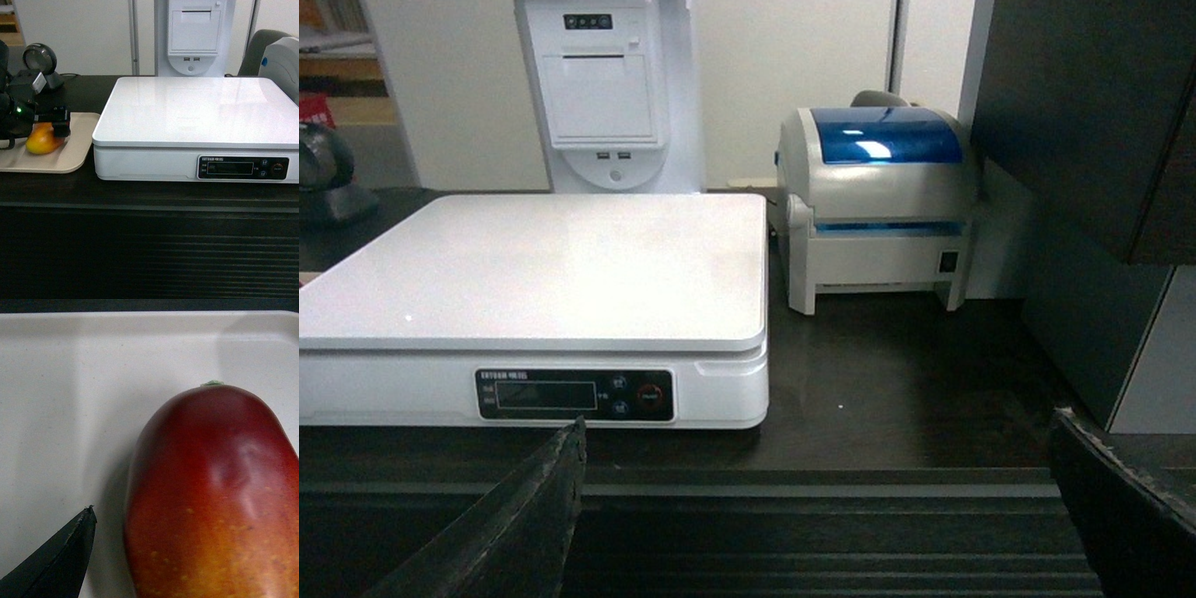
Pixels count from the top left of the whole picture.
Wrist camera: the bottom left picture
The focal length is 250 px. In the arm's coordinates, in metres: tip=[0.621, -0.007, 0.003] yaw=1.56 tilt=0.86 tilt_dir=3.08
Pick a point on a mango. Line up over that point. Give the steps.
Mango: pixel (223, 498)
Spot straight below the gripper: (194, 511)
Offset right in the image: about 0.002 m
Offset up in the image: about -0.001 m
Image right, in the arm's axes = (cos(yaw), sin(yaw)) = (cos(1.56), sin(1.56)) = (0.011, 1.000)
Image up, in the arm's axes = (-sin(yaw), cos(yaw)) = (-1.000, 0.011)
Move = offset right * image right + offset up * image up = 0.002 * (0.011, 1.000) + (-0.001) * (-1.000, 0.011) = (0.001, 0.002) m
Goal = tip + move = (0.621, -0.007) + (0.001, 0.002) = (0.622, -0.005) m
Distance to move = sqrt(0.001^2 + 0.002^2) = 0.002 m
Already lined up (within 0.02 m)? 0.002 < 0.02, so yes
